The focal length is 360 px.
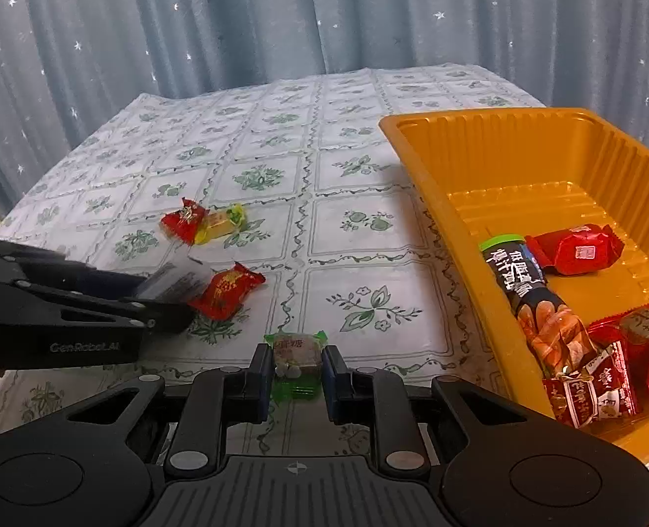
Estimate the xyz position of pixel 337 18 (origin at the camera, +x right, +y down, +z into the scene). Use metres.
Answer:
(0.037, -0.506, 0.646)

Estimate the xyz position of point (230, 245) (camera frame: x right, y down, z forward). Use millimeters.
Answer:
(-73, -14, 283)

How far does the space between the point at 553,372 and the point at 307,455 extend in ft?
0.407

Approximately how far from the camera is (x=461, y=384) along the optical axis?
3.36 inches

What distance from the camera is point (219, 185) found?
35.8 cm

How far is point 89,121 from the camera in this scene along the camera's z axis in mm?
787

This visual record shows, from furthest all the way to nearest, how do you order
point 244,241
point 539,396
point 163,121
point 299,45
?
point 299,45, point 163,121, point 244,241, point 539,396

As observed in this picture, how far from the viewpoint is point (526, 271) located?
19.0cm

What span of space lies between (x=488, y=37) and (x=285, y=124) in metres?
0.574

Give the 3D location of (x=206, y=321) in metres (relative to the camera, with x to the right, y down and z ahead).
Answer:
(-0.074, 0.037, 0.224)

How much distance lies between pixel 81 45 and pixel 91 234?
2.281ft

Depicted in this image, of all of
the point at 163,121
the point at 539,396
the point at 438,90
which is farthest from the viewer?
the point at 163,121

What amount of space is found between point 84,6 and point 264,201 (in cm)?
79.4

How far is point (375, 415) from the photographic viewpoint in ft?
0.242

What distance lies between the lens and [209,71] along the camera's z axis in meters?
0.753

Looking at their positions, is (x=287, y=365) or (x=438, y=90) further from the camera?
(x=438, y=90)

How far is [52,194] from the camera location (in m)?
0.441

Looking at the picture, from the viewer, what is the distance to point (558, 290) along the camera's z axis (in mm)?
202

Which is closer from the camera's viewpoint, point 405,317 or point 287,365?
point 287,365

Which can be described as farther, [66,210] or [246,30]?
[246,30]

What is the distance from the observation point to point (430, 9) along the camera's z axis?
24.15 inches

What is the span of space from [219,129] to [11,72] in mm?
792

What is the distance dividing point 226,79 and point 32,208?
0.545 meters
